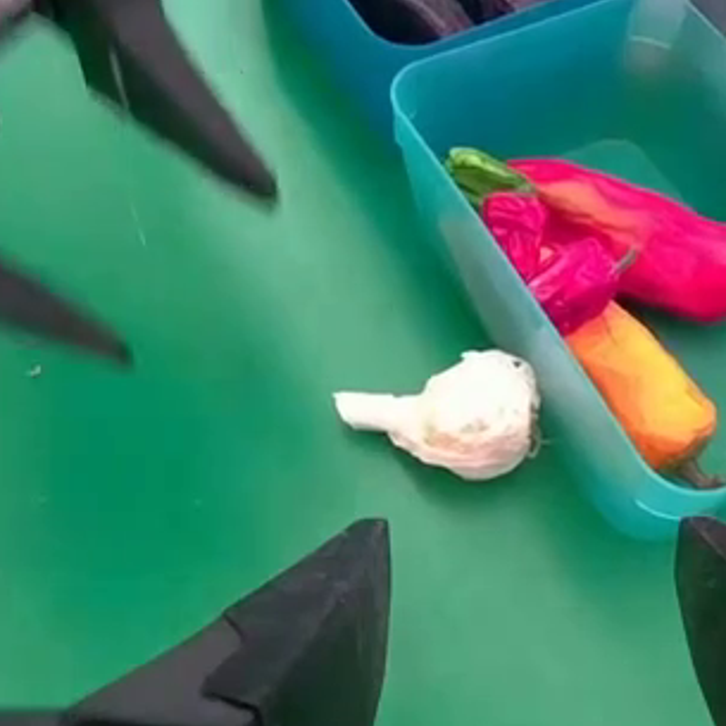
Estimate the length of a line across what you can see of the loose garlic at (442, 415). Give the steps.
True size ≈ 3.5 cm
Endpoints: (431, 378), (462, 478)
Size in pixels = √((462 - 431)² + (478 - 378)²) = 105 px
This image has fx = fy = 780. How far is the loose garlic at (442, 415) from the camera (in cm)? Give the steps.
Depth = focal length × true size / size in pixels = 780 × 3.5 / 105 = 26.0 cm
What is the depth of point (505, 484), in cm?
27.4
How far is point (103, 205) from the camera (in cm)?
32.8
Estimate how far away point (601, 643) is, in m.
0.250
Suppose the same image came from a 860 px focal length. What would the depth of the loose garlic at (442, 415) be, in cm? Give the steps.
Depth = focal length × true size / size in pixels = 860 × 3.5 / 105 = 28.7 cm
